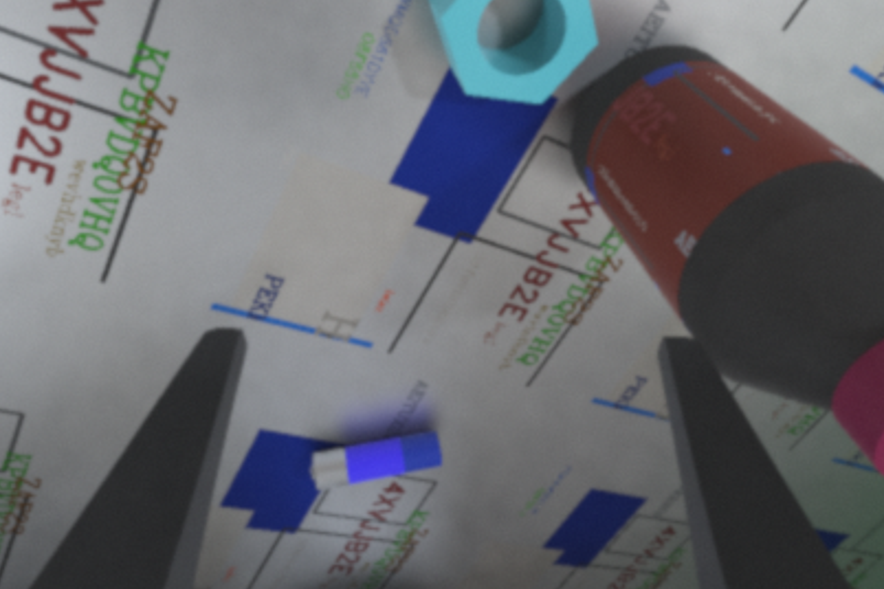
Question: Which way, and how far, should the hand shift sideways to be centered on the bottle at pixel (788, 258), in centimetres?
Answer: For the bottle at pixel (788, 258): 6.9 centimetres to the right.

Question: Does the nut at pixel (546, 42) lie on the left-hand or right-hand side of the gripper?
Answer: right

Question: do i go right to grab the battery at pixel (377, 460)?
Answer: No.

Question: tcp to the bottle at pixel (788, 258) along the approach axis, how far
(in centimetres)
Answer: 2.4 centimetres in the pointing direction.

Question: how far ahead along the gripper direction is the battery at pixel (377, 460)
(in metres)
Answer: 0.055 metres.

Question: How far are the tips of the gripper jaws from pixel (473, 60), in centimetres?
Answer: Pixel (473, 60) is 9.0 centimetres away.

